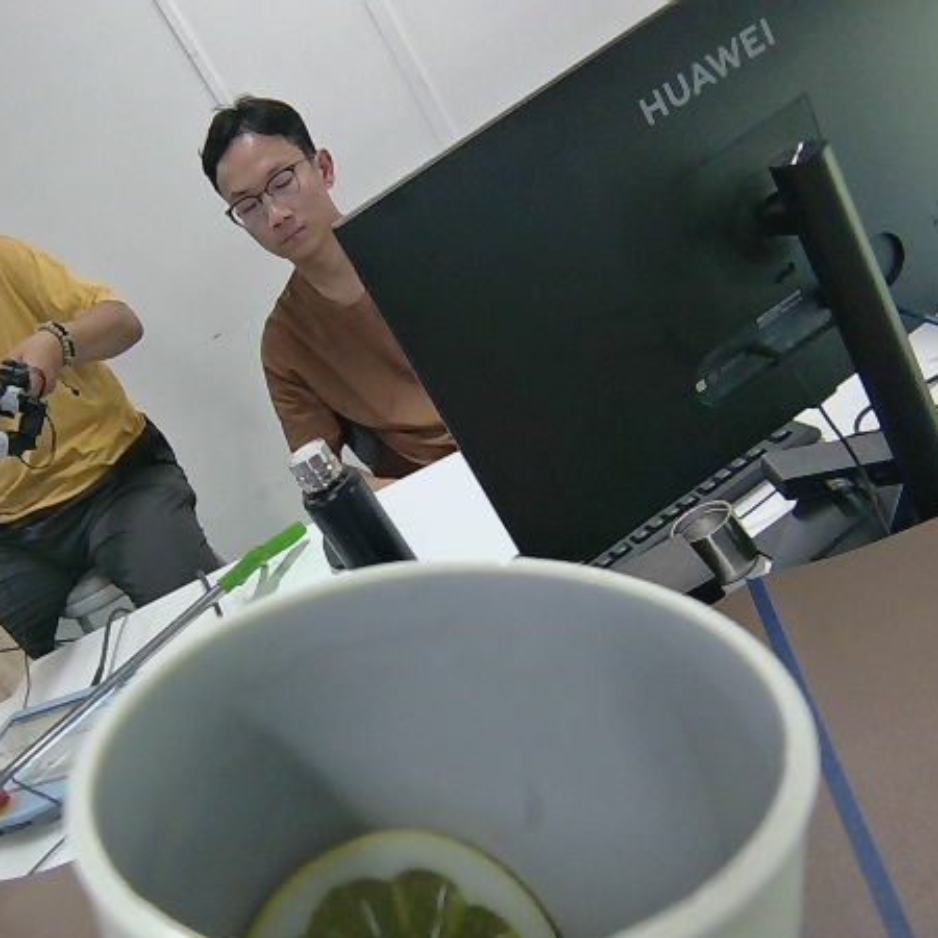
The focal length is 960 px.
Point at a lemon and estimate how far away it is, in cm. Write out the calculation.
Position in the image: (392, 901)
Opposite edges: (267, 901), (536, 901)
Apparent size = 536 - 267 = 269 px
Real size ≈ 4.0 cm
Depth = focal length * real size / apparent size = 960 * 4.0 / 269 = 14.3 cm
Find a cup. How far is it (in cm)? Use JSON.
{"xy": [574, 720], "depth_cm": 14.2}
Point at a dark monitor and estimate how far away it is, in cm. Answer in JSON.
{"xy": [582, 286], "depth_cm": 66.4}
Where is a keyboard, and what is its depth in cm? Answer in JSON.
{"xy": [749, 478], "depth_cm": 92.8}
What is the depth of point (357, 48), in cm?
229.5
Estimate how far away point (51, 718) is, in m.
1.342
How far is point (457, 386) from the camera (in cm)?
66.7
